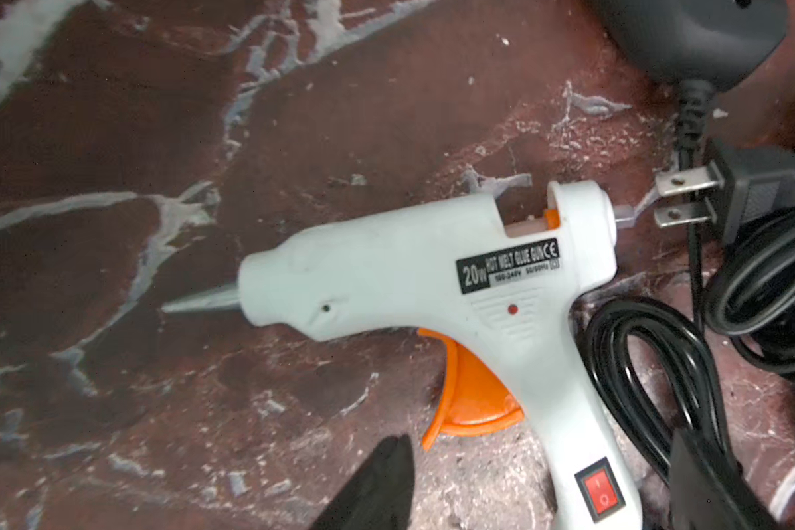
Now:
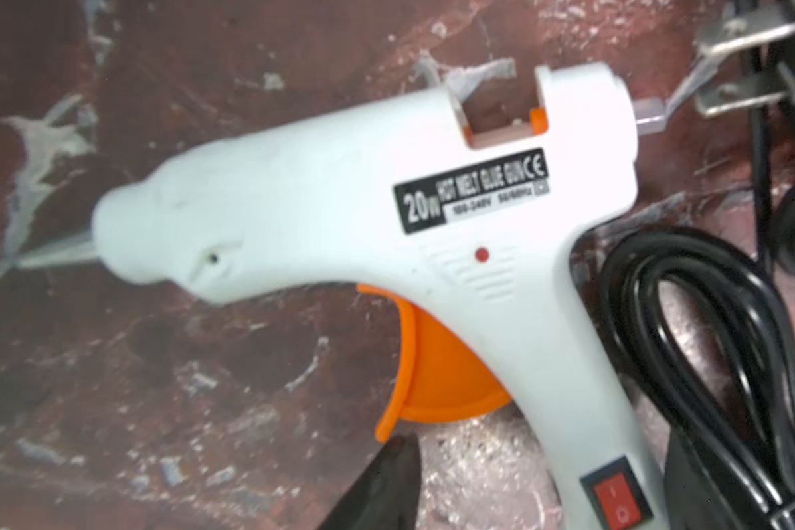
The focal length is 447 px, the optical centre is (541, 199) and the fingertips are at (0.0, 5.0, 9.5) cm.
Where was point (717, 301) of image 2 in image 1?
[667, 351]
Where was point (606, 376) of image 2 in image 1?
[594, 399]
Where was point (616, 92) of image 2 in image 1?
[603, 202]
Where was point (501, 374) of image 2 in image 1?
[519, 397]
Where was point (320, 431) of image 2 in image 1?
[364, 449]
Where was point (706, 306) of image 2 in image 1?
[660, 355]
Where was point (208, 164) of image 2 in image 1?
[326, 240]
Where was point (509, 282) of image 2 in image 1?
[530, 329]
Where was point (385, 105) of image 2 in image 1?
[450, 204]
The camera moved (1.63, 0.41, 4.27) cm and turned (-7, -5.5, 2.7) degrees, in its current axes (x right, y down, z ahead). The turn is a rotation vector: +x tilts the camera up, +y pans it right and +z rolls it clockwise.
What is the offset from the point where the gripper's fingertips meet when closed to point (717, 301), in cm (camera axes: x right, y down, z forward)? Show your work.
Match in image 1: (667, 351)
Lens distortion: small, but non-square pixels can throw off triangulation
Depth ≈ 9.9 cm
Right of the camera ≈ 3.9 cm
Down from the camera ≈ 2.1 cm
From the fingertips = (right, down, depth) - fingertips = (3.9, 2.1, 9.9) - (0.0, 5.0, 9.5) = (3.9, -2.9, 0.4) cm
Between the fingers? no
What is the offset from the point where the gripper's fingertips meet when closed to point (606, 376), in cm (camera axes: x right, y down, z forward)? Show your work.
Match in image 1: (594, 399)
Lens distortion: small, but non-square pixels can throw off triangulation
Depth ≈ 9.2 cm
Right of the camera ≈ 1.3 cm
Down from the camera ≈ 3.4 cm
From the fingertips = (right, down, depth) - fingertips = (1.3, 3.4, 9.2) - (0.0, 5.0, 9.5) = (1.3, -1.6, -0.3) cm
Between the fingers? maybe
